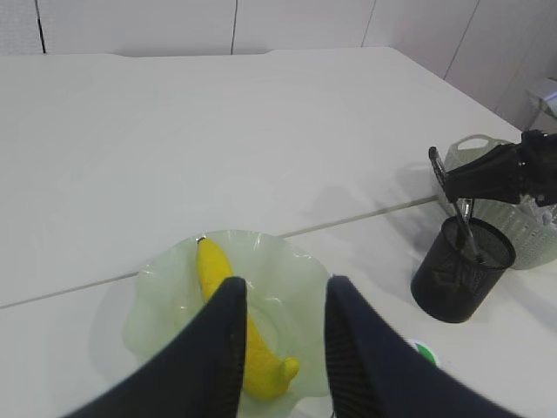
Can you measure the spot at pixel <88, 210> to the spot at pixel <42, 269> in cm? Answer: 10.3
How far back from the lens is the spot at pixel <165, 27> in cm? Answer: 93.6
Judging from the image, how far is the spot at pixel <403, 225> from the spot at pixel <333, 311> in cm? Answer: 57.5
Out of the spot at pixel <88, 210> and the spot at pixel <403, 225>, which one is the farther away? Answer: spot at pixel <403, 225>
